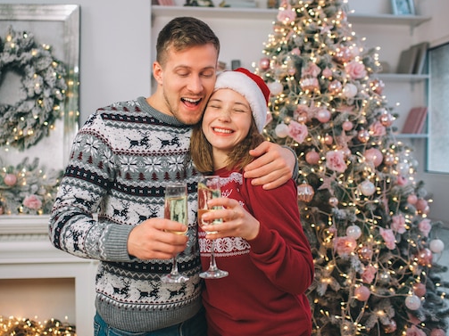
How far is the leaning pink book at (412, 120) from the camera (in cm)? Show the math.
Edge pixels: (420, 106), (410, 134)
Actual span: about 28.9 cm
Apparent span = sqrt((420 - 410)^2 + (134 - 106)^2) = 30 px
Focal length: about 420 px
Depth = focal length * actual span / apparent span = 420 * 28.9 / 30 = 404.6 cm
